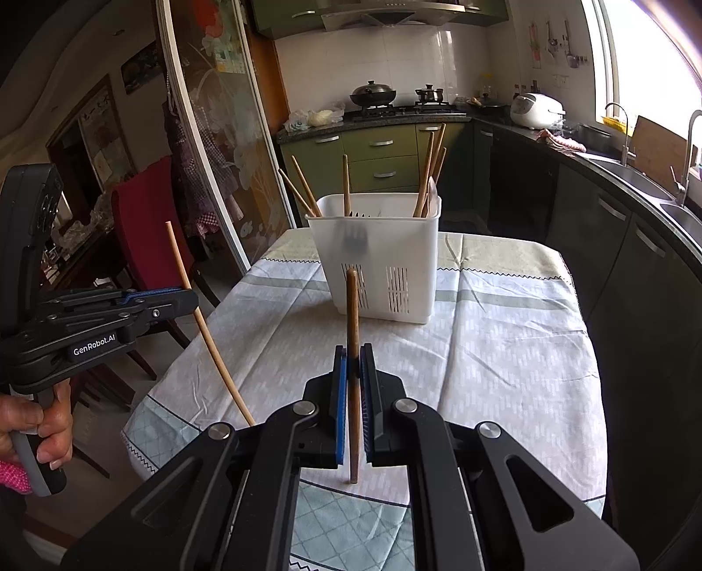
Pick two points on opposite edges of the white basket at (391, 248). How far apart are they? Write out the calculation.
Actual size: about 16.0 cm
Opposite edges: (366, 316), (374, 192)
Apparent size = sqrt((374 - 366)^2 + (316 - 192)^2) = 124 px
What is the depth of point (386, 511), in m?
0.184
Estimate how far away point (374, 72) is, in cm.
155.5
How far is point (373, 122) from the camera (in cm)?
140.7
